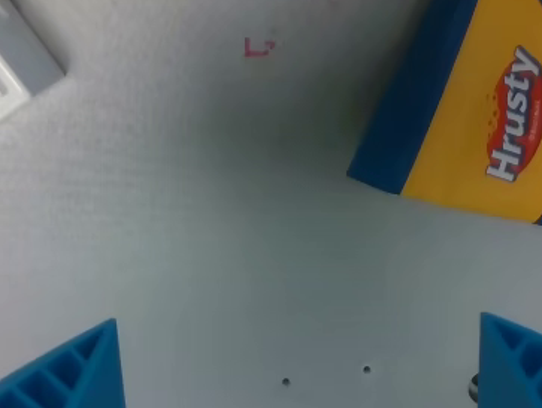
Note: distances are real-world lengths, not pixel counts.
<question>how far the spot at pixel <220, 187> from the spot at pixel <142, 60></question>
<answer>5.8 cm</answer>
<question>Estimate how far from the lens the pale grey table located at <257, 235> is.</question>
<answer>37.6 cm</answer>
<question>Tell me the distance between the camera and the spot at pixel <138, 393>.</question>
<answer>40.1 cm</answer>
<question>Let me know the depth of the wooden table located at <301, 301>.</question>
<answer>This image doesn't seem to have a wooden table in it.</answer>
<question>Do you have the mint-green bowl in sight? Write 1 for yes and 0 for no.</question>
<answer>0</answer>
